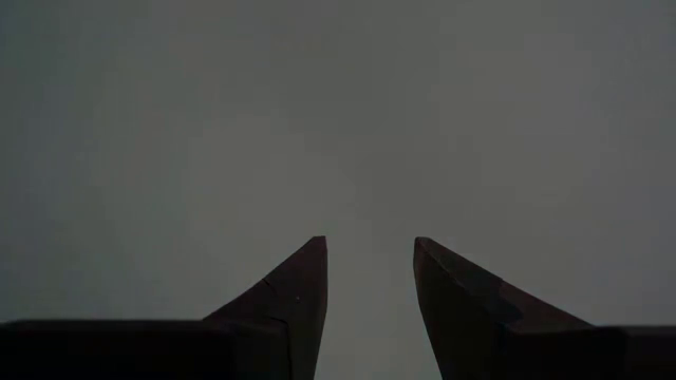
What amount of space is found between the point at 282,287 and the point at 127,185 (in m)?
0.28

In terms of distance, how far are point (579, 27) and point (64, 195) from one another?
1.439 feet

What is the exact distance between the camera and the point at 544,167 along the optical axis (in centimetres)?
25.8

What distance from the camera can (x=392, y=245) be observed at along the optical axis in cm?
27.5

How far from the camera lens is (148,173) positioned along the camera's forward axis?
29.1 cm

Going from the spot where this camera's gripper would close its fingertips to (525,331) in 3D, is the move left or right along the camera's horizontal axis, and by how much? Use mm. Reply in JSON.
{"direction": "right", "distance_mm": 19}

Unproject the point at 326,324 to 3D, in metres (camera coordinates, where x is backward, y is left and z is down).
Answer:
(-0.286, 0.011, 0.111)

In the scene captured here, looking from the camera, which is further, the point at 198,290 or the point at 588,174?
the point at 198,290

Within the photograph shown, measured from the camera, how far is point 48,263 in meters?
0.31

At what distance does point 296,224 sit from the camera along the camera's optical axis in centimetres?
28.1

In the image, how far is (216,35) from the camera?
0.903 ft

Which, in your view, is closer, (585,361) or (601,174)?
(585,361)

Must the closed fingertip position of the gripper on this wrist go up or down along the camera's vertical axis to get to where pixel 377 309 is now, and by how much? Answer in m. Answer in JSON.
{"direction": "down", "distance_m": 0.078}

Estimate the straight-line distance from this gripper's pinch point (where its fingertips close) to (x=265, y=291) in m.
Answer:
0.05

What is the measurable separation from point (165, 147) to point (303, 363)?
0.27 m

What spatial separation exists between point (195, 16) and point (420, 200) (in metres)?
0.23

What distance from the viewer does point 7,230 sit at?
0.31m

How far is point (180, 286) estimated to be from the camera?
297mm

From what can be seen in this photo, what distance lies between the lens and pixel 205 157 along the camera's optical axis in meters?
0.28

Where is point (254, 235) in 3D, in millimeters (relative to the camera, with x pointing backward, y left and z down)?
(-286, 72, 37)

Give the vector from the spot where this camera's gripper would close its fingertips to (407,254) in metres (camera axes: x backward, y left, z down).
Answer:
(-0.165, -0.043, 0.032)

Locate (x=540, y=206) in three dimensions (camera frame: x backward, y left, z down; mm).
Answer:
(-261, -153, 11)

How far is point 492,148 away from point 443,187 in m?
0.05

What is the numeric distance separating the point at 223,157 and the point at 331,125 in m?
0.09

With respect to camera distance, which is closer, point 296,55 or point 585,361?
point 585,361
